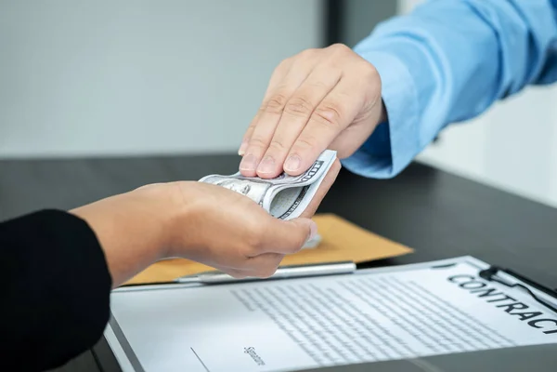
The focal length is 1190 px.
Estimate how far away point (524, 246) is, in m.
0.871
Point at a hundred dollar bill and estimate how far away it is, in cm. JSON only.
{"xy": [279, 188], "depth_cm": 72.4}
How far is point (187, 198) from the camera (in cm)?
65.5
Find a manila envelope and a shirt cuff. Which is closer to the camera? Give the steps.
Manila envelope: pixel (327, 250), depth ≈ 85.9 cm
Shirt cuff: pixel (397, 126), depth ≈ 94.7 cm
Compare the depths: 85.9 < 94.7
Answer: manila envelope
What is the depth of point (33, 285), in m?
0.578
